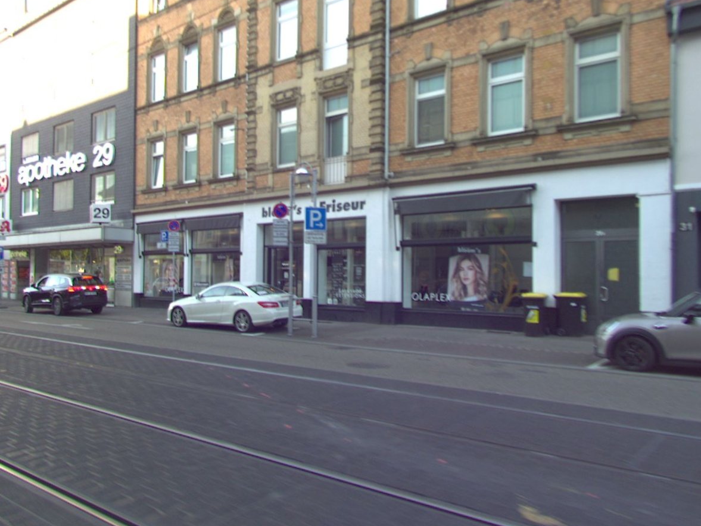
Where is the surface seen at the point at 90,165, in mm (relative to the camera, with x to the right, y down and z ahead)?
(-13109, -4788, 28819)

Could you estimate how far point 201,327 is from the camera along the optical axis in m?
17.5

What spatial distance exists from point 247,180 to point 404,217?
22.7 feet

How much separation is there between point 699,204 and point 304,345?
936cm

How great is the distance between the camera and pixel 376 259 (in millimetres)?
18564

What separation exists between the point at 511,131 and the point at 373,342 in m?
6.86

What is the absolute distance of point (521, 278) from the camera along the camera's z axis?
20509 millimetres

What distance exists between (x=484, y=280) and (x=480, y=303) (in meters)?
0.65

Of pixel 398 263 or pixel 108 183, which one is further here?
pixel 108 183

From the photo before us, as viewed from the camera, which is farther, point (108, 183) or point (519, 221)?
point (108, 183)

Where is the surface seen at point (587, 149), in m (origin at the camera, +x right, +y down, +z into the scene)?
(5.77, -2.70, 15.32)

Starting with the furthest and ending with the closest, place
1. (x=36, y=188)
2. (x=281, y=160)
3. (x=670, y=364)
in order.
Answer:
(x=36, y=188) > (x=281, y=160) > (x=670, y=364)

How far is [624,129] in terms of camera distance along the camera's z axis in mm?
14871

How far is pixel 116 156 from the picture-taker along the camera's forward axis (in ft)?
89.9

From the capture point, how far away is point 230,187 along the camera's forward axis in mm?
22863

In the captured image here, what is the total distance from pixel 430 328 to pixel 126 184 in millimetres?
16575

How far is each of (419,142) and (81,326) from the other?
491 inches

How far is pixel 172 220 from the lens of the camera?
81.6 feet

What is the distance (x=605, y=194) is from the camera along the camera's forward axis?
15105mm

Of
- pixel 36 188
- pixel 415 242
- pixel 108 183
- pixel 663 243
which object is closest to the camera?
pixel 663 243

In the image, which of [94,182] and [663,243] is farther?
[94,182]

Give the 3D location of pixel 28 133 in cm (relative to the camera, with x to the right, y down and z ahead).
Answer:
(-1877, -735, 3287)

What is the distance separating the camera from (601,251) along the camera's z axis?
15474 mm
